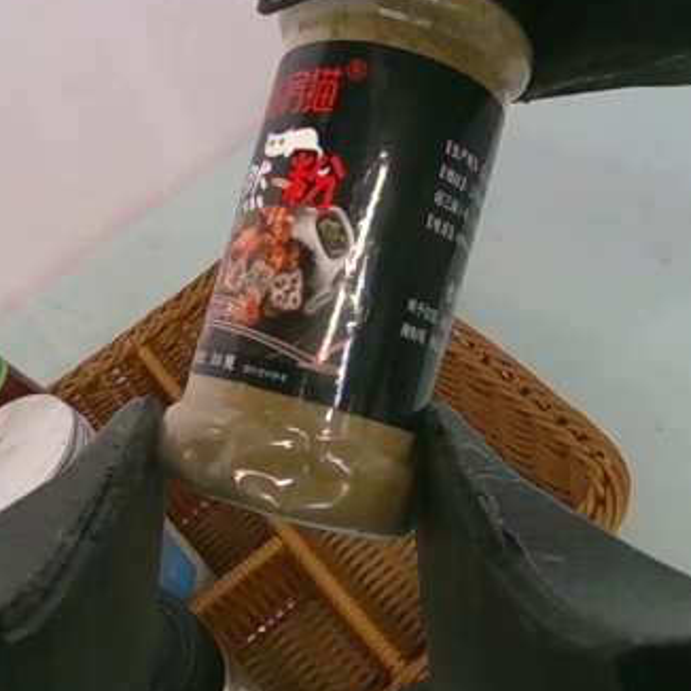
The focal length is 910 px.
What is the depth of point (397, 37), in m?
0.125
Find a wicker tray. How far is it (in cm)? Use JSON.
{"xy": [282, 617], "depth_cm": 43.1}
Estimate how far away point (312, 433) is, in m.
0.117
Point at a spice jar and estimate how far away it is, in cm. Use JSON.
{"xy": [401, 77], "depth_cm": 12.4}
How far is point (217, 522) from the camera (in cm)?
48.8
